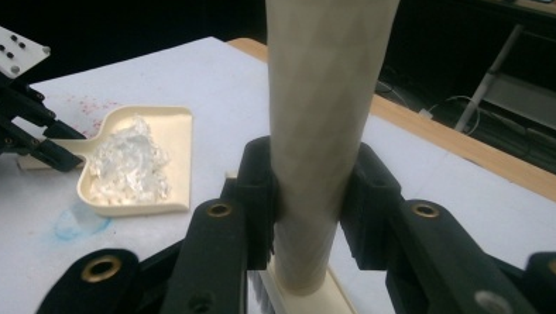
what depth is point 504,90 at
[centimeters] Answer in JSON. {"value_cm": 140}
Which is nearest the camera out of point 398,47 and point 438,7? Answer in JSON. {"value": "point 438,7"}
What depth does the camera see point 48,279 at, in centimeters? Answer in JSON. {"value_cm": 25}
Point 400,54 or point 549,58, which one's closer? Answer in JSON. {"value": "point 549,58"}
